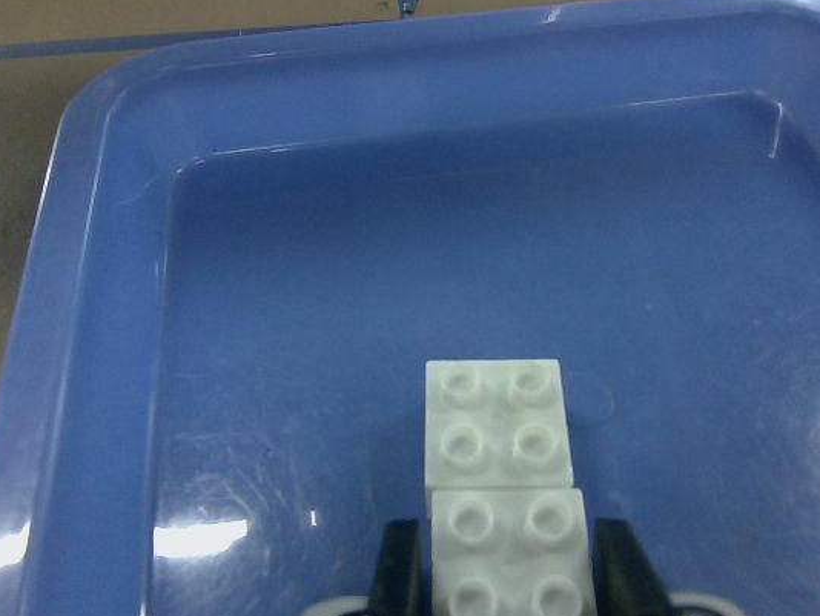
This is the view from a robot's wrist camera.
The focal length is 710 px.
Operator: my fingertips and the block at (x=510, y=566): how far apart?
Robot: Looks like 1.9 centimeters.
